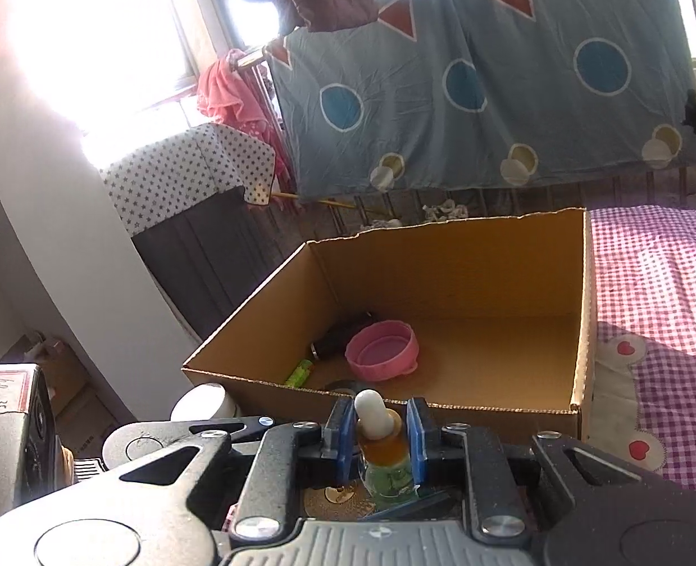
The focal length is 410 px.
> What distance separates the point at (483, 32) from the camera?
Looks like 122.2 centimetres.
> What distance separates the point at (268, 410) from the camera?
Looks like 28.4 centimetres.
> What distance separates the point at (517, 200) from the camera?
Looks like 155.0 centimetres.
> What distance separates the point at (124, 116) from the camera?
Looks like 157.2 centimetres.
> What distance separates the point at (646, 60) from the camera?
Looks like 98.8 centimetres.
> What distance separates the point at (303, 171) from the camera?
Looks like 187.3 centimetres.
